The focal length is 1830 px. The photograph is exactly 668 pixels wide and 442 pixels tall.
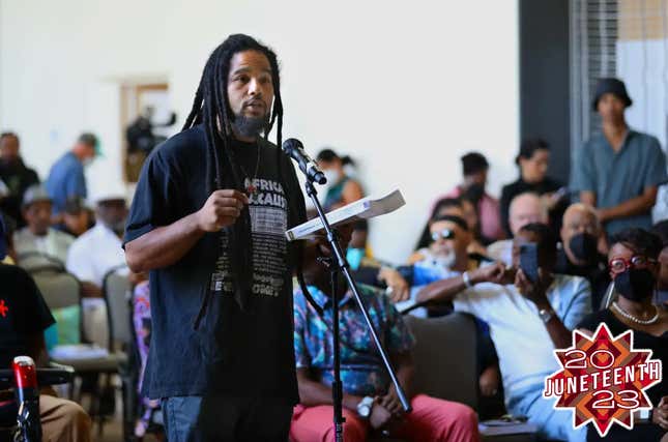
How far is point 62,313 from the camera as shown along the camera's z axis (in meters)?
10.7

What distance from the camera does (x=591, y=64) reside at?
13.1 m

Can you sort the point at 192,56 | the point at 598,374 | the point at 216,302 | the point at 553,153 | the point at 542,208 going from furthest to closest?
1. the point at 192,56
2. the point at 553,153
3. the point at 542,208
4. the point at 598,374
5. the point at 216,302

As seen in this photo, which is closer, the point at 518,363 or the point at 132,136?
the point at 518,363

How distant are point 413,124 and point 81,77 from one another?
4816 millimetres

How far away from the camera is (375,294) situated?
23.9ft

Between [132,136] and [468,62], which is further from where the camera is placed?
[132,136]

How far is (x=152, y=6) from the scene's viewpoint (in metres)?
16.2

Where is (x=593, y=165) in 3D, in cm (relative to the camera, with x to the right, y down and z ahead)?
(160, -35, 1132)

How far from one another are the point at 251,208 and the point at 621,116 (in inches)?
266

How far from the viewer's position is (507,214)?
1182 centimetres

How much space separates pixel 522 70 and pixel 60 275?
3.96 m

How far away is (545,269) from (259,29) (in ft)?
23.6

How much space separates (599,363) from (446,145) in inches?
280

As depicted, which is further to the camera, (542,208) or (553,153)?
(553,153)

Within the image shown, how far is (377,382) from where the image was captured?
7.07 m

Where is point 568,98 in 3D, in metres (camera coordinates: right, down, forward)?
(1.68, -0.88, 13.18)

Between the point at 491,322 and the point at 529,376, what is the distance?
1.15 feet

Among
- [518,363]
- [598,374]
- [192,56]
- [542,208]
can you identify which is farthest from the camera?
[192,56]

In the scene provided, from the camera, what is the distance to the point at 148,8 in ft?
53.5

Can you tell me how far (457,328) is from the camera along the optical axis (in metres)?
7.73

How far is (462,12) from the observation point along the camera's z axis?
13514mm

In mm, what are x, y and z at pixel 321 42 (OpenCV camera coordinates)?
(-97, -1388, 14287)
